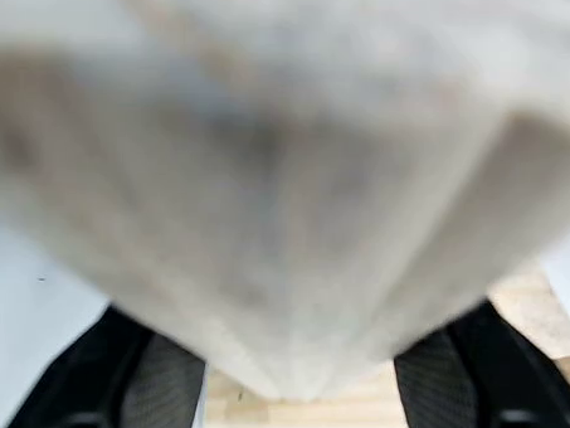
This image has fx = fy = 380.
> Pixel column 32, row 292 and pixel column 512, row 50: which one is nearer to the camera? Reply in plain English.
Comparing pixel column 32, row 292 with pixel column 512, row 50, the nearer to the camera is pixel column 512, row 50.
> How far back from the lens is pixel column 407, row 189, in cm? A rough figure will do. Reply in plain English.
The distance between the lens and pixel column 407, row 189 is 4 cm.
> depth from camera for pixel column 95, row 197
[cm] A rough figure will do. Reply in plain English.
Seen from the camera, pixel column 95, row 197 lies at a depth of 4 cm.
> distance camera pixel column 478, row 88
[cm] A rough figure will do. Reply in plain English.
The distance from the camera to pixel column 478, row 88 is 4 cm.
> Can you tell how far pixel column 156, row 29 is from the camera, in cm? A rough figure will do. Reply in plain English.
The picture puts pixel column 156, row 29 at a depth of 4 cm.
